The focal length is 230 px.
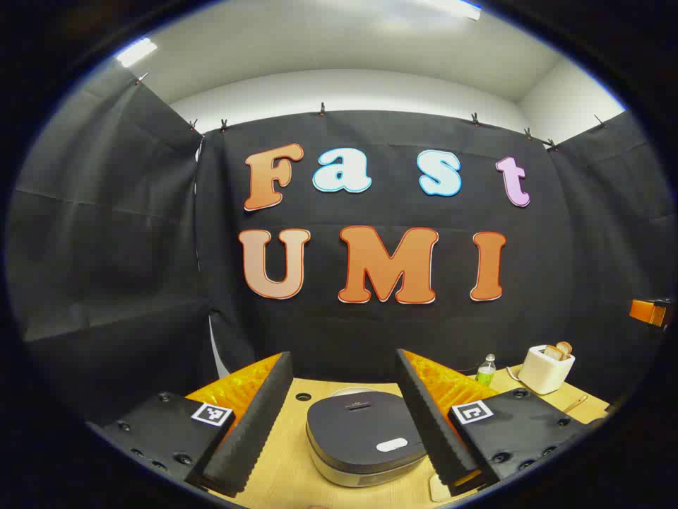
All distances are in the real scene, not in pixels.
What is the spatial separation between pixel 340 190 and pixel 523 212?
0.837m

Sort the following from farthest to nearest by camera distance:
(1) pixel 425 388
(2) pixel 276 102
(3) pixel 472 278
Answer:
(2) pixel 276 102, (3) pixel 472 278, (1) pixel 425 388

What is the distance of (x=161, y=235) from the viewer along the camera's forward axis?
0.699 meters

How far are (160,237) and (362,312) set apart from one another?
34.39 inches

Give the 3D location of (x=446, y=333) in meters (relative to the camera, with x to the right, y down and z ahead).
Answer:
(0.427, 0.353, 0.771)

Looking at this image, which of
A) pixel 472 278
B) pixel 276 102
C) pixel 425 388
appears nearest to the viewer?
pixel 425 388

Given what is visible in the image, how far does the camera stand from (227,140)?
3.062 ft

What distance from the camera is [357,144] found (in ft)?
2.837

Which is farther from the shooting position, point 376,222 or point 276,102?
point 276,102

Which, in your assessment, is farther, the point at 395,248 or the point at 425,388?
the point at 395,248

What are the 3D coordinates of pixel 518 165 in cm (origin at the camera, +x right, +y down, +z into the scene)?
(88.5, -50.6, 76.3)

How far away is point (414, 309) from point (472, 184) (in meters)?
0.639

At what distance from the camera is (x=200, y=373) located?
2.577 ft

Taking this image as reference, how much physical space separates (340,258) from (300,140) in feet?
2.077

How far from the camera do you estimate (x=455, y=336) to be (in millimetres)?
765

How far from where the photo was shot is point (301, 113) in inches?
35.53

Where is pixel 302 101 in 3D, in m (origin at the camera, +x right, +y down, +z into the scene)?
(-0.188, -0.898, 0.903)

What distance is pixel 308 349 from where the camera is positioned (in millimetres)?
847

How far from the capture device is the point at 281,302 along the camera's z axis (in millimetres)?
867

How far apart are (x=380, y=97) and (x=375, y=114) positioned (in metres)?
0.176

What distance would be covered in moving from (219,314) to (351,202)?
83.8 cm

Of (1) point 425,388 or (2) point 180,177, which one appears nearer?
(1) point 425,388

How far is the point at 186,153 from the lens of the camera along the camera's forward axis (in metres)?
0.835
